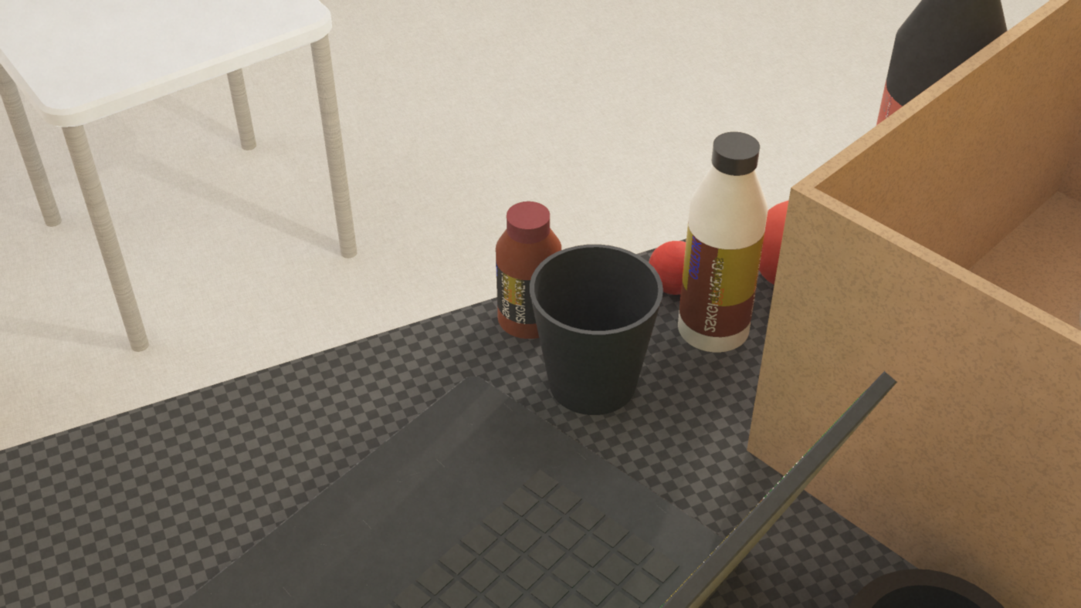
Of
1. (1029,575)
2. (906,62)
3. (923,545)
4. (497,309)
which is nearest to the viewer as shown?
(1029,575)

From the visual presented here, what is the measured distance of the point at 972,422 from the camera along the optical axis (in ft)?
2.241

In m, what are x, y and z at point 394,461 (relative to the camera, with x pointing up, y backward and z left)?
(-0.102, -0.823, 0.094)

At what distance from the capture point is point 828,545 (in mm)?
790

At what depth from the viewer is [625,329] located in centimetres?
79.9

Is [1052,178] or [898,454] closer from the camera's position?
[898,454]

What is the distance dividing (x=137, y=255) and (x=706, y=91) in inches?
44.58

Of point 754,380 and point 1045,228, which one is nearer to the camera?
point 754,380

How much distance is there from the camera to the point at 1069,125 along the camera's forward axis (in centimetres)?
97.4

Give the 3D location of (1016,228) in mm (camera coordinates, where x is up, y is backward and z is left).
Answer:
(60, -1005, -374)

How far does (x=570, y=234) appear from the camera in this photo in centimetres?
223.0

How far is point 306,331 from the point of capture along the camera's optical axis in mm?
2057

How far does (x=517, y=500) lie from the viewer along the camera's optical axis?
79.9 centimetres

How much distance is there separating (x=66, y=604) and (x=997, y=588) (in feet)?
1.785

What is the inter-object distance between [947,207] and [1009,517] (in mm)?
247

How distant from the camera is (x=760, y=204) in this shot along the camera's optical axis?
83.7 centimetres

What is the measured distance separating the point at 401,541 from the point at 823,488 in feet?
0.872
